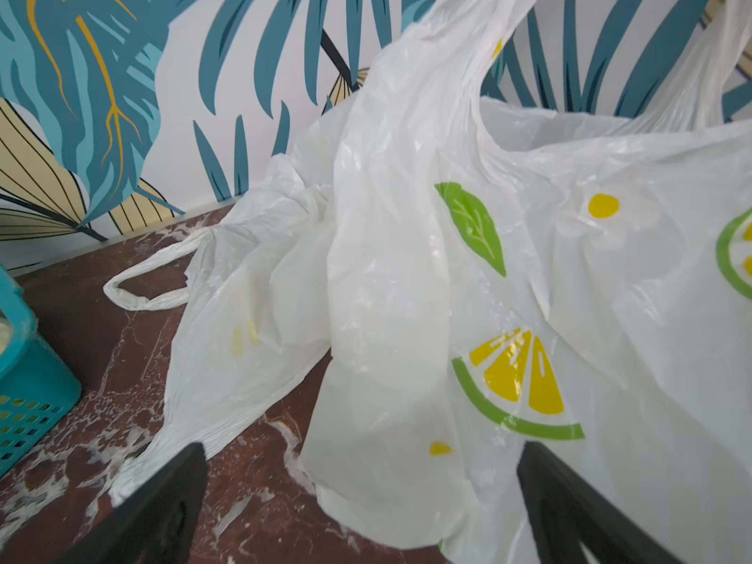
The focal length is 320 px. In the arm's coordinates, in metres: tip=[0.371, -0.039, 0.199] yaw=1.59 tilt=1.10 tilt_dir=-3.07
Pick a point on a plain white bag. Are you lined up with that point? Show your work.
Plain white bag: at (249, 302)
Where the gripper would land, going straight down: (387, 500)
Offset right in the image ≈ -0.071 m
Offset up in the image ≈ 0.081 m
Image right, in the arm's axes = (cos(yaw), sin(yaw)) = (cos(1.59), sin(1.59)) = (-0.019, 1.000)
Image up, in the arm's axes = (-sin(yaw), cos(yaw)) = (-1.000, -0.019)
Move = offset right * image right + offset up * image up = -0.071 * (-0.019, 1.000) + 0.081 * (-1.000, -0.019) = (-0.080, -0.073) m
Target = tip + move = (0.371, -0.039) + (-0.080, -0.073) = (0.291, -0.112) m
Length of the move = sqrt((-0.080)^2 + (-0.073)^2) = 0.108 m
Lined up (within 0.02 m)? 0.108 >= 0.02, so no
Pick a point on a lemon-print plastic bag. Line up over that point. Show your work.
Lemon-print plastic bag: at (602, 292)
Where the gripper would land, going straight down: (387, 500)
Offset right in the image ≈ 0.109 m
Offset up in the image ≈ 0.068 m
Image right, in the arm's axes = (cos(yaw), sin(yaw)) = (cos(1.59), sin(1.59)) = (-0.019, 1.000)
Image up, in the arm's axes = (-sin(yaw), cos(yaw)) = (-1.000, -0.019)
Move = offset right * image right + offset up * image up = 0.109 * (-0.019, 1.000) + 0.068 * (-1.000, -0.019) = (-0.070, 0.108) m
Target = tip + move = (0.371, -0.039) + (-0.070, 0.108) = (0.301, 0.069) m
Length of the move = sqrt((-0.070)^2 + 0.108^2) = 0.129 m
Lined up before the move (within 0.02 m)? 0.129 >= 0.02, so no
